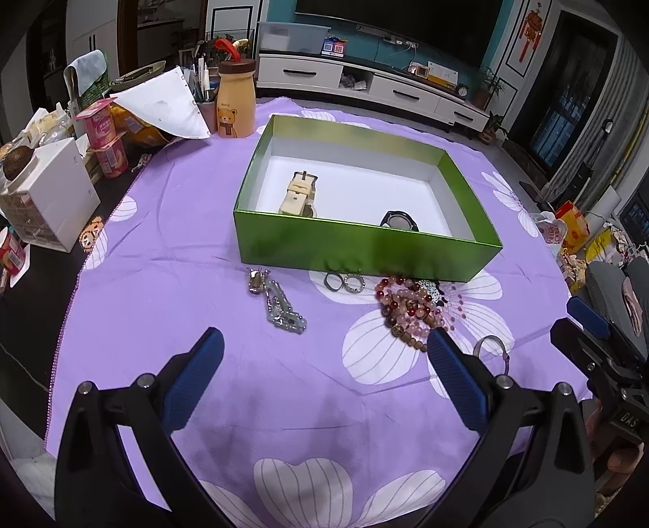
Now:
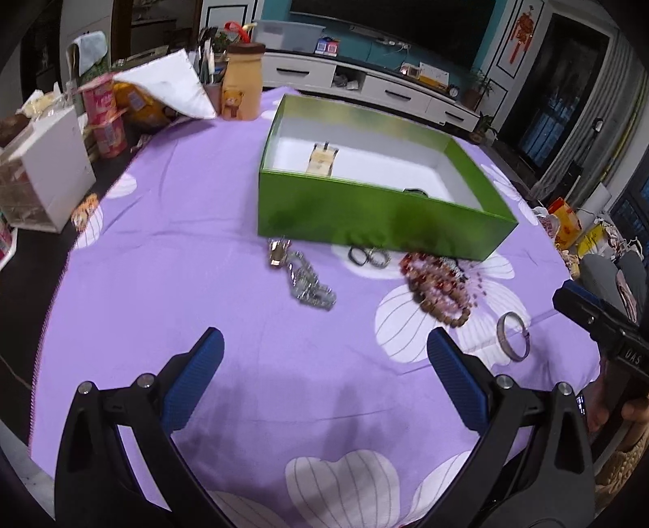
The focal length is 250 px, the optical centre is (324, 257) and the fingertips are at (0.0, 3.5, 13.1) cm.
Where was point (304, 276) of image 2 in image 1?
[279, 303]
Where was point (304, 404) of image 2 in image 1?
[274, 415]
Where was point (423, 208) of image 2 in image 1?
[399, 238]
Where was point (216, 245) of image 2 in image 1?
[205, 271]
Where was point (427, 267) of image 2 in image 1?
[401, 292]
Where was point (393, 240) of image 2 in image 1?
[370, 265]
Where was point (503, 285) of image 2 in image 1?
[487, 306]
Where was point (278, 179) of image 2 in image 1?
[253, 217]
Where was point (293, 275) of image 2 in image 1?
[269, 302]
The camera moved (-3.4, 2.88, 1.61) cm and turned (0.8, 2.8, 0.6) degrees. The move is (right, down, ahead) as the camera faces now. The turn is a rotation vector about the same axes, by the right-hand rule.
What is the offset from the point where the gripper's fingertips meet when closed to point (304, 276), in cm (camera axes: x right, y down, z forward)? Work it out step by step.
In image 1: (279, 303)
Lens distortion: small
Corrected for the turn = (279, 303) rotated by (-0.8, -2.8, -0.6) degrees = (267, 308)
Disparity in x = 267 - 304 = -37 px
Pixels from centre = 267 - 324 = -57 px
Depth = (focal length × move right - pixels from centre × move ahead) / disparity = (250 × (-3.4) - (-57) × 1.61) / (-37) = (-850 - (-91.77)) / (-37) = -758.23 / (-37) = 20.5 cm
Right of the camera = (x - centre x) × depth / focal length = (304 - 324) × 20.5 / 250 = -1.6 cm
Down from the camera = (y - centre y) × depth / focal length = (276 - 257) × 20.5 / 250 = 1.6 cm
Offset = (right, down, depth) - fingertips = (-1.6, 1.6, 20.5) - (0.0, 3.5, 13.1) = (-1.6, -1.9, 7.4) cm
Between the fingers? no
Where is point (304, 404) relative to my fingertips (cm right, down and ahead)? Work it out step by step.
In image 1: (274, 415)
Lens distortion: too large to triangulate
Estimated depth ≈ 14.7 cm
Right of the camera ≈ -1.4 cm
Down from the camera ≈ 9.9 cm
Offset = (right, down, depth) - fingertips = (-1.4, 9.9, 14.7) - (0.0, 3.5, 13.1) = (-1.4, 6.4, 1.6) cm
Between the fingers? no
